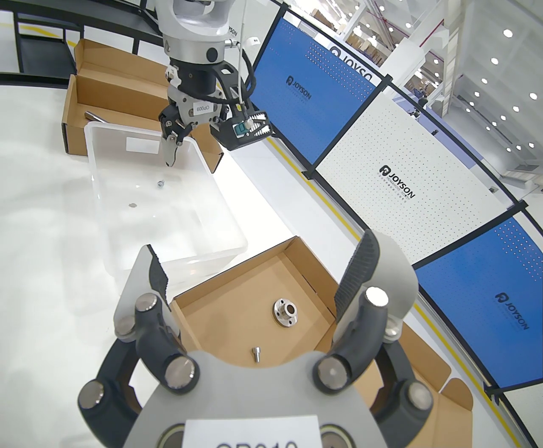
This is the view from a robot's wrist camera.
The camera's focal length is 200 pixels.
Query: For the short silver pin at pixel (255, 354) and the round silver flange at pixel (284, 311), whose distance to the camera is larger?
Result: round silver flange
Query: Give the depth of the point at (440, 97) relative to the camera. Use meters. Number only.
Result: 3.480
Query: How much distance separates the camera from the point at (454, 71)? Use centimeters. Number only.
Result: 313.6
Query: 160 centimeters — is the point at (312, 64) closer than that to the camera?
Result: Yes
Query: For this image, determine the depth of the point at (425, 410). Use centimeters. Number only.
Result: 5.5
